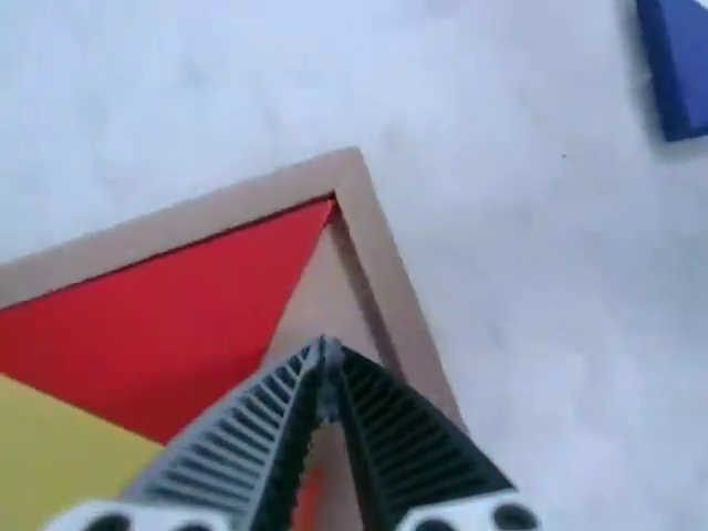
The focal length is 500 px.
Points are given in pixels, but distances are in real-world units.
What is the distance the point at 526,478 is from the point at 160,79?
0.456 ft

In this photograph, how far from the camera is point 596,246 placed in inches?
5.35

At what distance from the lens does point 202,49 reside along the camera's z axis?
0.425ft

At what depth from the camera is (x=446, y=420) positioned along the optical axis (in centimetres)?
9.4

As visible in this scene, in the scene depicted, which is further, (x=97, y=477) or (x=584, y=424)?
(x=584, y=424)

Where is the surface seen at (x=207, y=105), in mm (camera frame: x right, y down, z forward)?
(-38, -41, 129)

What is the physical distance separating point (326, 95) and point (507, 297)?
7.1cm

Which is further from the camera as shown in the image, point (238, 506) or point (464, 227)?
point (464, 227)

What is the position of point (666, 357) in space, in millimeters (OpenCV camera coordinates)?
(84, 25, 136)

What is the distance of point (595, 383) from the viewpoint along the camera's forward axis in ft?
0.44

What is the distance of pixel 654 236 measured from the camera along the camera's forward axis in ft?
0.45

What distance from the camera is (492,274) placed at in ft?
0.43

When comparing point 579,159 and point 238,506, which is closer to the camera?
point 238,506

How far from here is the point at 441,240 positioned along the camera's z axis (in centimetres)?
13.2

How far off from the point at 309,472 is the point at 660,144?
13.0 cm

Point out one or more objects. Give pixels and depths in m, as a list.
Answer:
- tray [381, 249]: 0.122 m

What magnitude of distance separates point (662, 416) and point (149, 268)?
0.14 metres

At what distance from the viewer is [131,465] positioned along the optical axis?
4.42 inches
